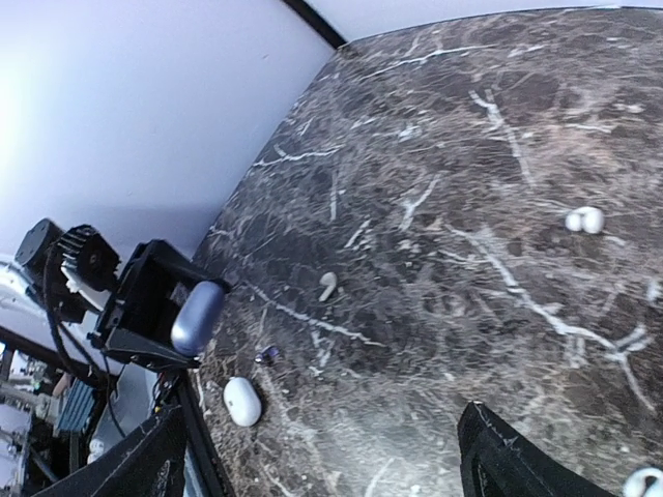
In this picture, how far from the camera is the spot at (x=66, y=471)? about 239.1 cm
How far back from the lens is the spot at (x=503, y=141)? about 29.9 cm
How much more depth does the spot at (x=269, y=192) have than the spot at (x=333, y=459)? about 32.8 cm
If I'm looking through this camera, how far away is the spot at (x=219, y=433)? about 39.5 cm
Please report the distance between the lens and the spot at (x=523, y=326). about 21.8 cm
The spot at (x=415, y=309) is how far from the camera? about 29.2 cm
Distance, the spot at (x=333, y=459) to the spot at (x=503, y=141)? about 33.1 cm
